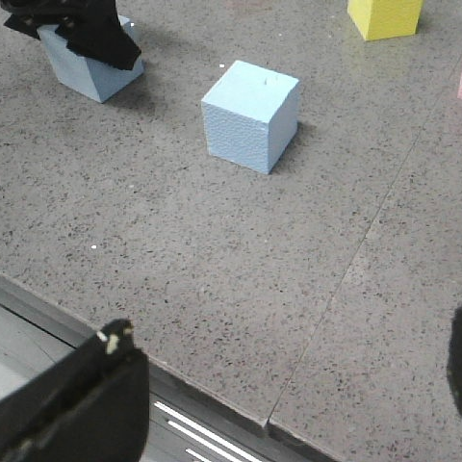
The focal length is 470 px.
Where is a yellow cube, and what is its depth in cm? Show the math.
Pixel: (378, 19)
Endpoints: (352, 20), (418, 20)
Size in pixels = 418 - 352 = 66 px
True size ≈ 7.2 cm
Depth = focal length * true size / size in pixels = 470 * 7.2 / 66 = 51.3 cm
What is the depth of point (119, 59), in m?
0.437
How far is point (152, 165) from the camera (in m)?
0.412
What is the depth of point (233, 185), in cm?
40.0
